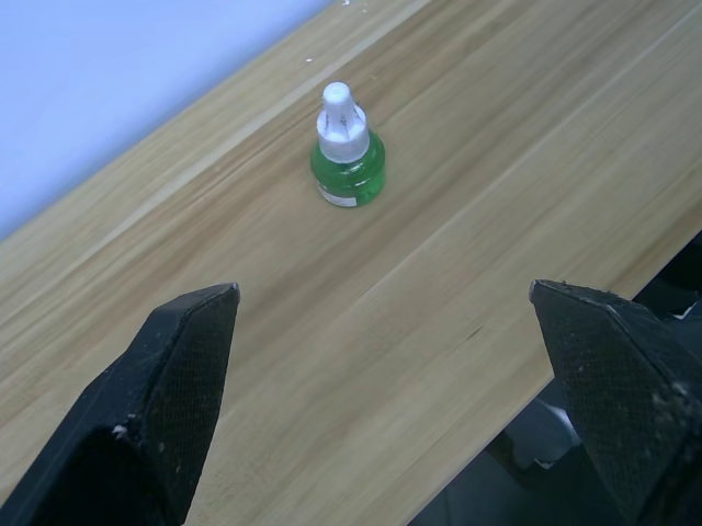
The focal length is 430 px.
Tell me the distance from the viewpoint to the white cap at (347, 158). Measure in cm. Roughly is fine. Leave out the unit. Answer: 23
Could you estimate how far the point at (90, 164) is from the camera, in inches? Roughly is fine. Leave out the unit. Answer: 11
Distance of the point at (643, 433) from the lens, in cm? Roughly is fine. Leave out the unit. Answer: 6
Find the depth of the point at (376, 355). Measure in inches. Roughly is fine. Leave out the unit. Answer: 9
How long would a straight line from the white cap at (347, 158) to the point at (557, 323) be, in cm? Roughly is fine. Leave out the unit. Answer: 16
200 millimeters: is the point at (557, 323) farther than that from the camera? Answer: no
